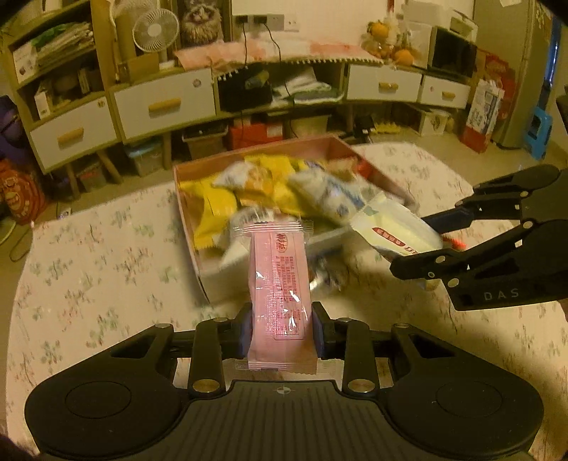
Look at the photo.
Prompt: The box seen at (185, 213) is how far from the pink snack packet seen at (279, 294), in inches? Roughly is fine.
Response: They're about 7 inches apart.

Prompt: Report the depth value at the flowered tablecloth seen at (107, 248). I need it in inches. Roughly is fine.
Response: 12 inches from the camera.

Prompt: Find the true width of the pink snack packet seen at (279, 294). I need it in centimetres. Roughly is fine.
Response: I'd estimate 3 centimetres.

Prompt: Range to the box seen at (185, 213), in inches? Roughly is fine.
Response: I'd say 11 inches.

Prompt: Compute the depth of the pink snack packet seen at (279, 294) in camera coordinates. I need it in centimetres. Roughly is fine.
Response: Its depth is about 15 centimetres.

